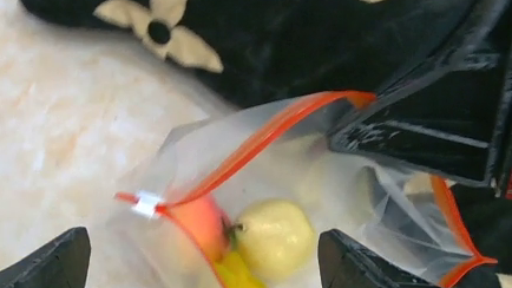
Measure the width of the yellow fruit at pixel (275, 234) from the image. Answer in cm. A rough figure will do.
6
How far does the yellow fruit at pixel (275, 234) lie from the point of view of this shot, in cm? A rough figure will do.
39
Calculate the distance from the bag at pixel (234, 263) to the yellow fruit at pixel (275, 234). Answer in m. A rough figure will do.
0.04
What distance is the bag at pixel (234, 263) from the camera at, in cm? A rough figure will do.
38
